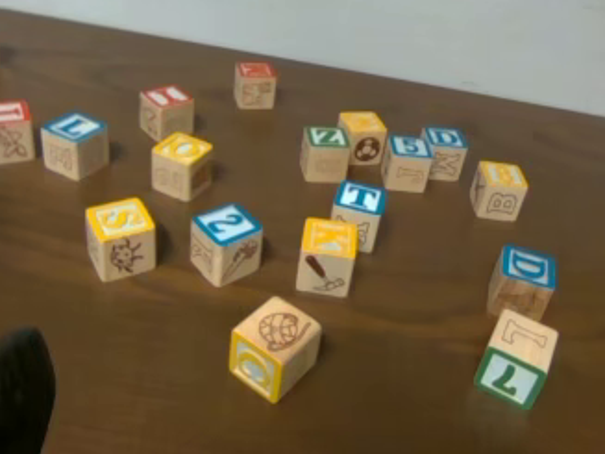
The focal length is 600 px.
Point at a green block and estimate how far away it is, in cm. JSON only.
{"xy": [509, 378], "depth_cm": 29.4}
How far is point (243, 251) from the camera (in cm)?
33.1
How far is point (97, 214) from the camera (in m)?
0.321
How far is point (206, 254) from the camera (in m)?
0.328
